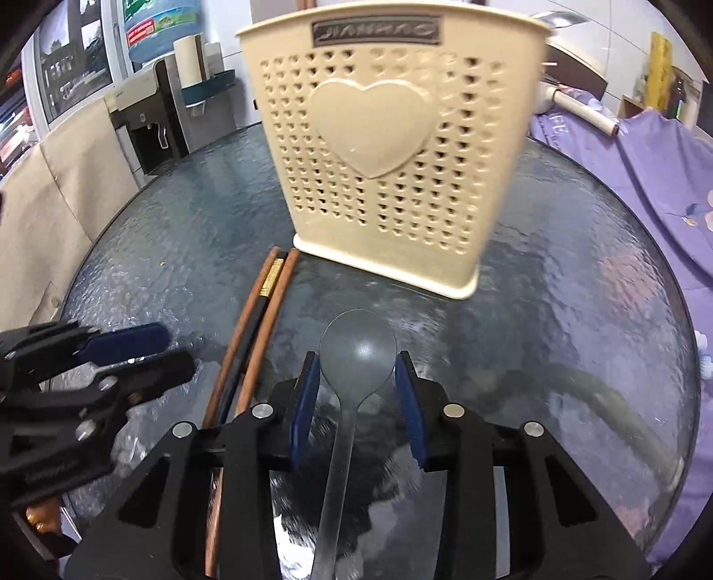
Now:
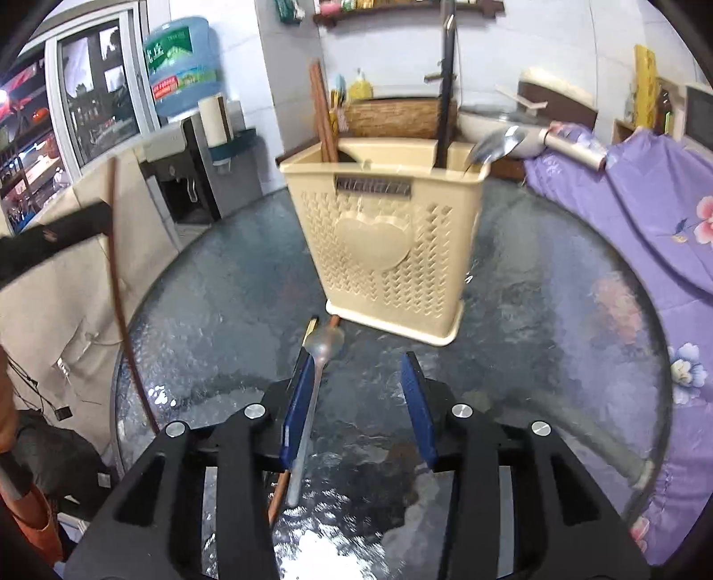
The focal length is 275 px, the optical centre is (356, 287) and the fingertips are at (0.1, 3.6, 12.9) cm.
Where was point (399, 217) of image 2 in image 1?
[415, 77]
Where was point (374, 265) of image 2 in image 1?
[367, 164]
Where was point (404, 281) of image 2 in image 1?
[413, 191]
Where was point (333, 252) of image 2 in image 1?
[305, 149]
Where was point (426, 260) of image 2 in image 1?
[452, 155]
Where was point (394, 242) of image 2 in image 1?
[403, 121]
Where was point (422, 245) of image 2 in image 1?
[449, 128]
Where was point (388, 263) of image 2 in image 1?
[390, 160]
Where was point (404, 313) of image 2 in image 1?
[409, 247]
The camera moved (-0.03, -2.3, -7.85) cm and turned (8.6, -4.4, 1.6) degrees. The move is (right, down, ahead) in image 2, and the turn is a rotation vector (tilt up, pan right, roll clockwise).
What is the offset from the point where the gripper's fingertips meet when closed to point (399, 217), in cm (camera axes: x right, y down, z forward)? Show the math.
Match in image 1: (415, 77)
Lens distortion: too large to triangulate
Estimated depth ≈ 16.7 cm
Right of the camera ≈ 2.7 cm
Down from the camera ≈ -4.4 cm
Offset = (right, down, depth) - fingertips = (2.7, -4.4, 16.7) - (0.1, 3.6, 12.9) = (2.6, -8.0, 3.8) cm
If I closed now, would that point be between the fingertips? no
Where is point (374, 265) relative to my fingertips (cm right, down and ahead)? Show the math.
Match in image 1: (367, 164)
Lens distortion: too large to triangulate
Estimated depth ≈ 20.7 cm
Right of the camera = (x - centre x) * depth / focal length = (374 - 356) * 20.7 / 275 = 1.4 cm
Down from the camera = (y - centre y) * depth / focal length = (265 - 287) * 20.7 / 275 = -1.7 cm
Offset = (right, down, depth) - fingertips = (1.4, -1.7, 20.7) - (0.1, 3.6, 12.9) = (1.3, -5.3, 7.8) cm
If I closed now, would that point be between the fingertips? no
